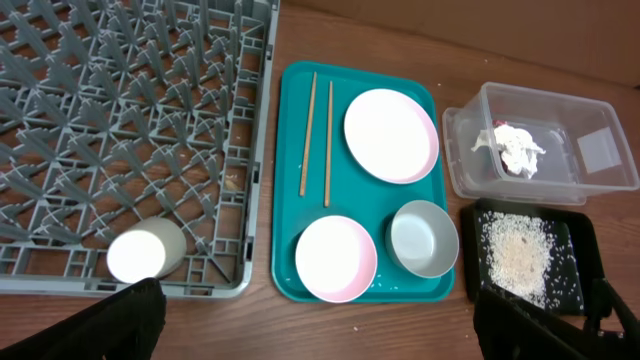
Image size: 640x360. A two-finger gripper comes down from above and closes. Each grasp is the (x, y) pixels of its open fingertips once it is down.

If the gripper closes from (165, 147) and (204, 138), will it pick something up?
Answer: No

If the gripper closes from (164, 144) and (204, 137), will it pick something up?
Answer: No

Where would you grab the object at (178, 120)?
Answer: [[167, 130], [192, 125]]

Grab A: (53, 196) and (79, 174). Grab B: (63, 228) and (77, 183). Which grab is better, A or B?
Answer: A

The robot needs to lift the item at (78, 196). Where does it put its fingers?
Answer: [[57, 199], [83, 178]]

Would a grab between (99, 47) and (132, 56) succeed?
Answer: Yes

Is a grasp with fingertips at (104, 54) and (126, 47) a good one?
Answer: Yes

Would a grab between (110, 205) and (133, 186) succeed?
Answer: Yes

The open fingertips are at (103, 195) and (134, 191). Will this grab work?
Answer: Yes

